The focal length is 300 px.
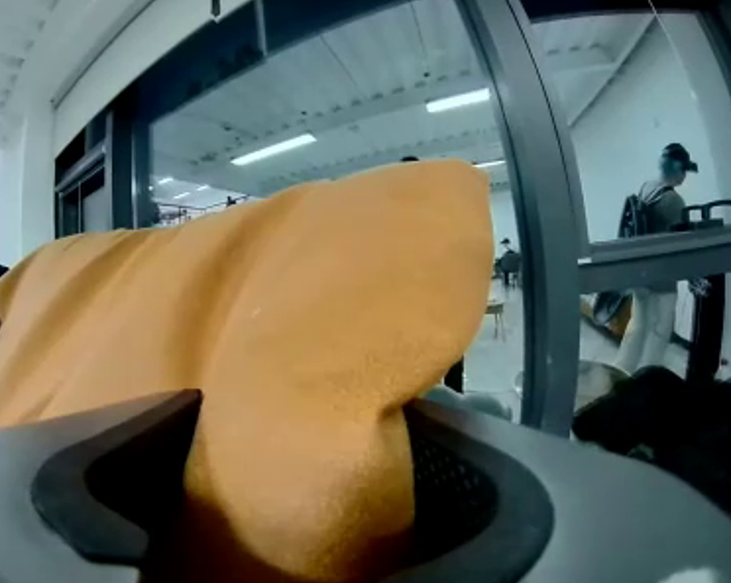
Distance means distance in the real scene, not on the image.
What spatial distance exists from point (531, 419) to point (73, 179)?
2494 millimetres

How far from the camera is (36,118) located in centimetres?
99.3

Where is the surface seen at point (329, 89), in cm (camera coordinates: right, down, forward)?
(-28.3, -205.2, 259.4)

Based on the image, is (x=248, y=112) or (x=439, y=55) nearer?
(x=439, y=55)

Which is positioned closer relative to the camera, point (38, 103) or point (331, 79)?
point (38, 103)

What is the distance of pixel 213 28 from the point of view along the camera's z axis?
0.751 metres

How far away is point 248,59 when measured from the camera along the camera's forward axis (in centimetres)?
98.8

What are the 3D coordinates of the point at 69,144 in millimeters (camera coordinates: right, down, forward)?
(-1815, -900, 1109)

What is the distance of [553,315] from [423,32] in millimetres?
2520

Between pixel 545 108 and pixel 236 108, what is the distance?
9.909ft

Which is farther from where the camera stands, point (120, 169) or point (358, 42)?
point (358, 42)

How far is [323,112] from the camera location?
3075 millimetres

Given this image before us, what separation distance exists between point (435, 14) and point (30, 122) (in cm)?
314.0

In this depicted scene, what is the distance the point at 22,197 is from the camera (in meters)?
1.018

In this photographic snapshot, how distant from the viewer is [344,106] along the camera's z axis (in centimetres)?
301.4

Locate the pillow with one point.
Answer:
(250, 295)

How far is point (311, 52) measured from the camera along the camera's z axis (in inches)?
77.31

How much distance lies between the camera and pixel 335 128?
3346 mm
